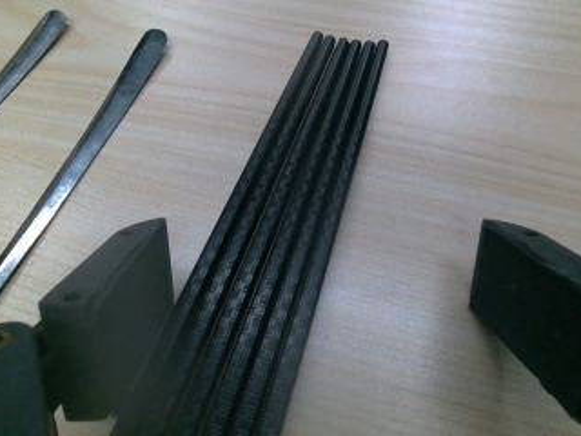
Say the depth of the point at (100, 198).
About 11.8 cm.
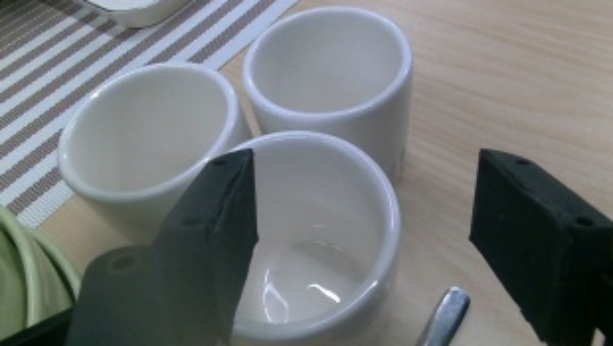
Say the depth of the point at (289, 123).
About 14.4 cm.
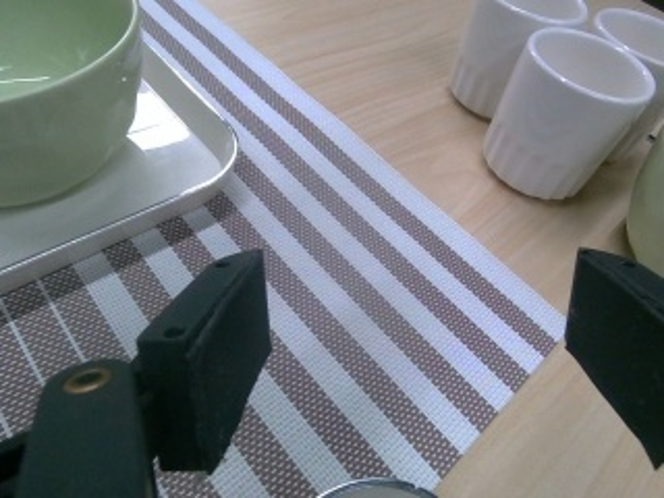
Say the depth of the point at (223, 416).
About 7.7 cm.
